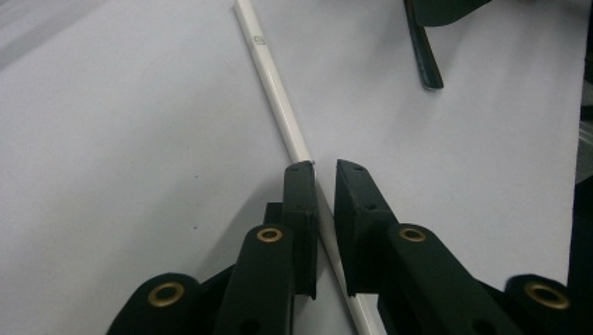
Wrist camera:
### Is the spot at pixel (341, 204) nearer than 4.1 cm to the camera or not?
No

